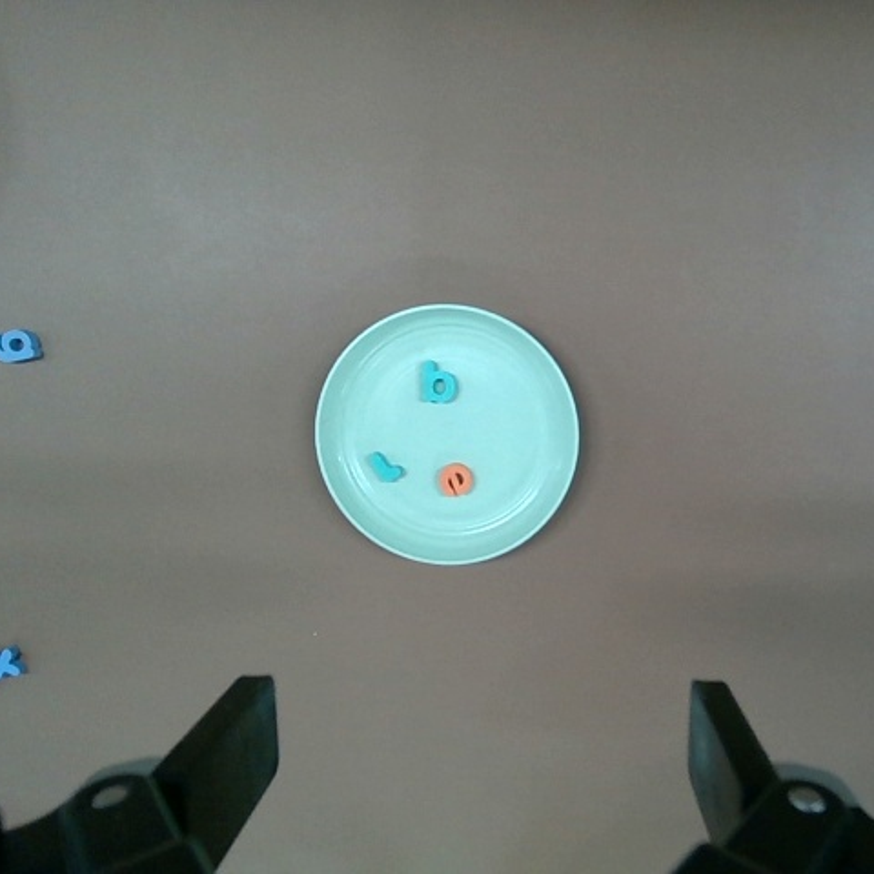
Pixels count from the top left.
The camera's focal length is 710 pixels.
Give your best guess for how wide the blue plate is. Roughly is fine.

20 cm

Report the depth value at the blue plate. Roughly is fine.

54 cm

